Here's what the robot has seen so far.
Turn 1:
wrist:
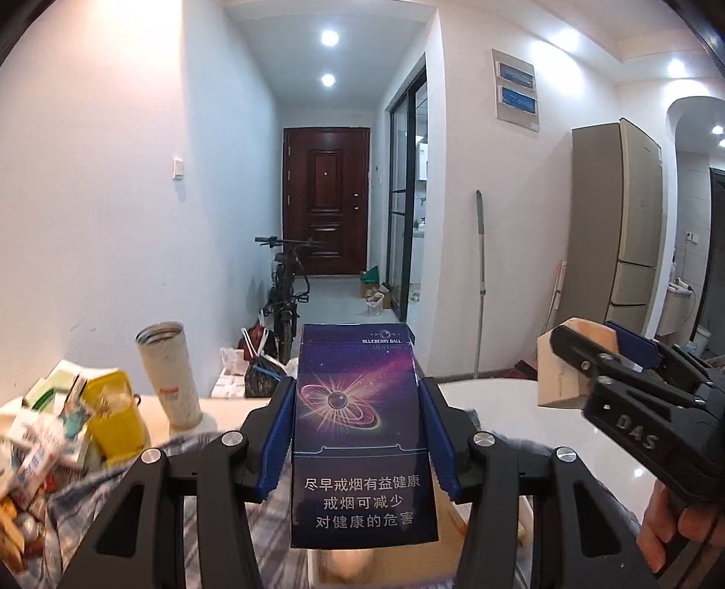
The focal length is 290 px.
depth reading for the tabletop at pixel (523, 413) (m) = 0.44
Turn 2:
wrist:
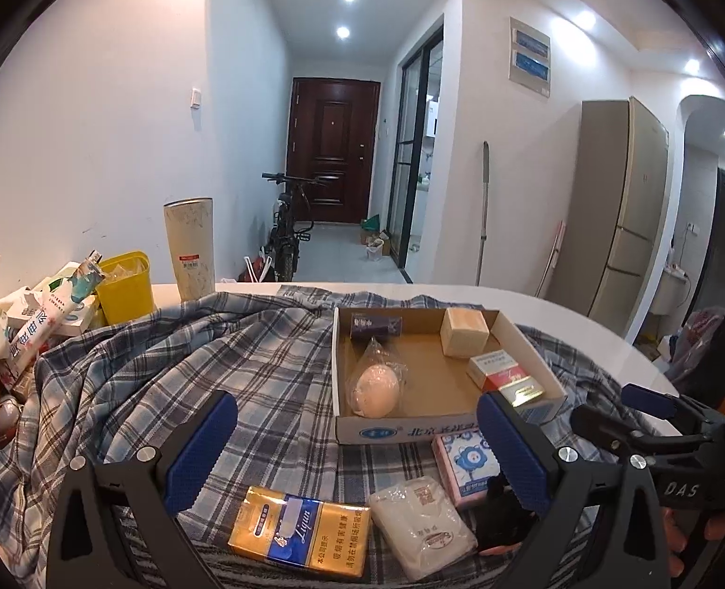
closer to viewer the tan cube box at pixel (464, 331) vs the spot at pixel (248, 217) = tan cube box at pixel (464, 331)
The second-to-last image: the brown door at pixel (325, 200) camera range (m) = 3.85
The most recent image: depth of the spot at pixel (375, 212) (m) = 3.70
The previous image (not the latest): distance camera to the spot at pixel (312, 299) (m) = 3.25
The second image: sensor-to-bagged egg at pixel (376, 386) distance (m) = 0.24
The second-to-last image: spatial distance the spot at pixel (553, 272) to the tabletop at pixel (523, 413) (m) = 1.51
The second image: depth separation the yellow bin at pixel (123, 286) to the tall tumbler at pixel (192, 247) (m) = 0.07
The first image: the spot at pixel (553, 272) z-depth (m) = 1.57
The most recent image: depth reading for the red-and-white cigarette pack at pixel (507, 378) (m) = 0.28
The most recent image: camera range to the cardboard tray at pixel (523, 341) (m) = 0.32
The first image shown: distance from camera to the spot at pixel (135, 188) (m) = 0.70
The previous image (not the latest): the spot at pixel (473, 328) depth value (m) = 1.60
